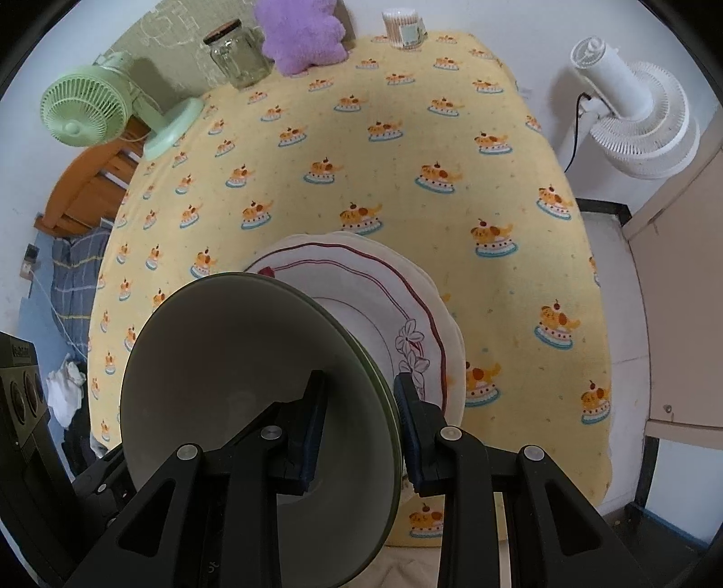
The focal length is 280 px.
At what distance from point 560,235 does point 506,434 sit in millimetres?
175

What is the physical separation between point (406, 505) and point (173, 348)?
19.5 cm

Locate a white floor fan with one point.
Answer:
(632,113)

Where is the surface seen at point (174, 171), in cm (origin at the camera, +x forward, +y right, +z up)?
(34.5, -30.7, 23.0)

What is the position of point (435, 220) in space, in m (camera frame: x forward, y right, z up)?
(0.222, 0.065, 0.076)

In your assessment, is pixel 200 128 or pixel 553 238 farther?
pixel 200 128

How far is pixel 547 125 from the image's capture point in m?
0.486

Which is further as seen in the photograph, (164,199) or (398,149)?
(164,199)

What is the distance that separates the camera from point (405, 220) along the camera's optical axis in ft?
0.749

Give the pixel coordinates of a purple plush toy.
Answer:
(302, 31)

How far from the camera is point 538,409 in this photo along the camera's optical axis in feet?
0.563

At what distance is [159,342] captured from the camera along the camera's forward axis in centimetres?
10.5

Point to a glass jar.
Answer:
[237,56]

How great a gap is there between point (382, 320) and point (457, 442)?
11.0 centimetres

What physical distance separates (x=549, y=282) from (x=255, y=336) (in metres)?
0.217

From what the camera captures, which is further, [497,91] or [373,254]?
[497,91]

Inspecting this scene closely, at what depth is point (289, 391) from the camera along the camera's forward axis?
0.425 ft

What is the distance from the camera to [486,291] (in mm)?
201

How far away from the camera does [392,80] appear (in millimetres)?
277

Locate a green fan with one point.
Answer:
[86,109]

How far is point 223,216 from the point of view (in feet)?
0.927
